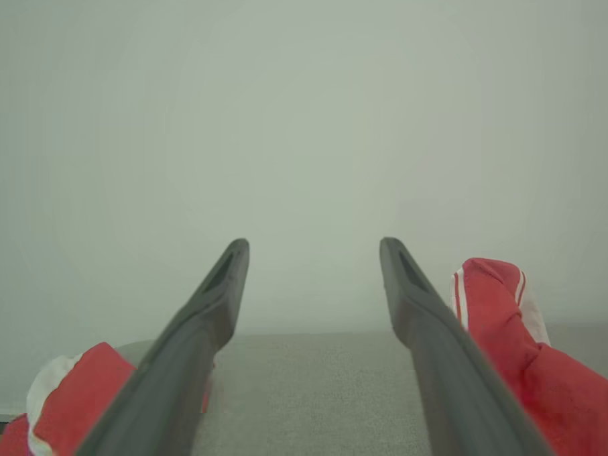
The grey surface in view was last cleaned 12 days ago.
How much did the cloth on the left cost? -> Can't tell from the photo.
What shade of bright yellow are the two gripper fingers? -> They aren't yellow; they're dark grey.
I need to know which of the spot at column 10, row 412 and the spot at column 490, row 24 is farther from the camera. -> spot at column 10, row 412
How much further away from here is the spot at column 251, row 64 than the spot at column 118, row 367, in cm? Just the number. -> 20.8
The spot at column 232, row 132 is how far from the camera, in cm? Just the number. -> 59.7
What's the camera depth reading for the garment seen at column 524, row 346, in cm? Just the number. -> 28.6
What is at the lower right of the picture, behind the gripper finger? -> It is a crumpled piece of red fabric with white trim.
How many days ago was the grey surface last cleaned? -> The grey surface was last cleaned 12 days ago.
